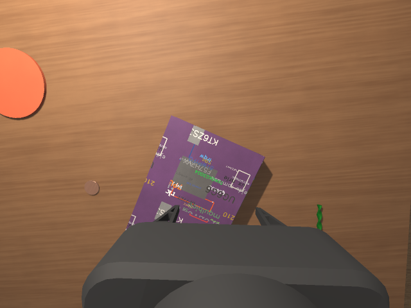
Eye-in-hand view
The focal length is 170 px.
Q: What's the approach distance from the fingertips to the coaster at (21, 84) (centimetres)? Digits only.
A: 13.3
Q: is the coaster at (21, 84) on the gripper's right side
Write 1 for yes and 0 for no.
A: 0
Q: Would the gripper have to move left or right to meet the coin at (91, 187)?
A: left
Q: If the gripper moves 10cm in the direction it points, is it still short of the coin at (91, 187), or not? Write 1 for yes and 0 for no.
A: 1
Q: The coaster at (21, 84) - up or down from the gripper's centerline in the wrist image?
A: up
